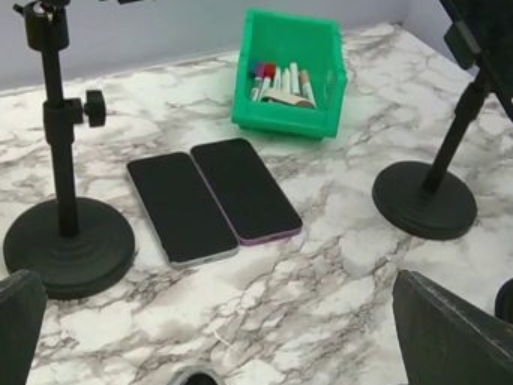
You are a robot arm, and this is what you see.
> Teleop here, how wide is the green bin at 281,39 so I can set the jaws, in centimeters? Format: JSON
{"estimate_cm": 12}
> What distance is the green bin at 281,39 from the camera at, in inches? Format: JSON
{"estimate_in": 30}
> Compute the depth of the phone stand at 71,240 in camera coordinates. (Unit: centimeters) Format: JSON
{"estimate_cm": 51}
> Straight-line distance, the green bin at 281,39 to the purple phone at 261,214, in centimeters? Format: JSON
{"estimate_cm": 30}
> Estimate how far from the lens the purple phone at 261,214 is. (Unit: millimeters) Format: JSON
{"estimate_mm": 579}
